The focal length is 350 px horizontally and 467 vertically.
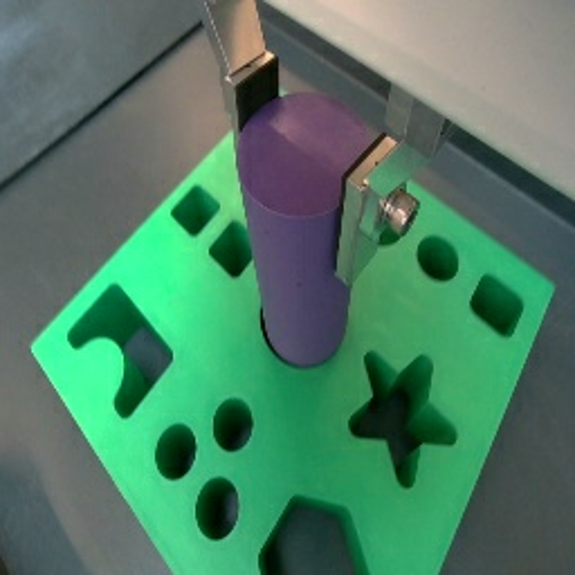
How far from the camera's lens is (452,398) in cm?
19.2

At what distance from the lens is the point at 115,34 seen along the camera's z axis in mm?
374

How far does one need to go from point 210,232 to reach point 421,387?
15.5 cm

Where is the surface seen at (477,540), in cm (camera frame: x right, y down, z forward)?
(11.8, 11.5, 20.9)

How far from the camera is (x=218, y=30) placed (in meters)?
0.123

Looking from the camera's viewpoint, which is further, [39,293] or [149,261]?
[39,293]

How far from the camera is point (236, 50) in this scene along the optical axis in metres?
0.129

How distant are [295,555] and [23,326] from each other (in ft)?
0.795

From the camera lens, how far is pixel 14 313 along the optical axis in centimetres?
27.9

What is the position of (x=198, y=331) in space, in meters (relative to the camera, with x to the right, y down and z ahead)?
(-0.050, 0.020, 0.212)

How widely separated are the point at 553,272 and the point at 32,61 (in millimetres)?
488

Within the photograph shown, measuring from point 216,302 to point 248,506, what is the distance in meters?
0.091

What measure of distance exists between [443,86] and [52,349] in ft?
0.754

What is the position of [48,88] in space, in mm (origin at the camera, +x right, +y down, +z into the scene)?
(-232, -148, 345)

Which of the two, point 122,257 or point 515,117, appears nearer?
point 515,117

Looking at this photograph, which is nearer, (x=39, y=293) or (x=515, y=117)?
(x=515, y=117)

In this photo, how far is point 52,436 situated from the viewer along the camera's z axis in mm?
241

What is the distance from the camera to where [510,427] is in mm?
233

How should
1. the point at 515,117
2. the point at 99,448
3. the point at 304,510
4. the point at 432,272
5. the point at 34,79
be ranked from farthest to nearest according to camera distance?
the point at 34,79
the point at 432,272
the point at 304,510
the point at 99,448
the point at 515,117

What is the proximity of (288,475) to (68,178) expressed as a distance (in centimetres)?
29.8

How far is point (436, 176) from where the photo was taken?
318 mm

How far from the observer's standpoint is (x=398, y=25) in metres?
0.073

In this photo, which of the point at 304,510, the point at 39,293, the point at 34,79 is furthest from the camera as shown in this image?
the point at 34,79
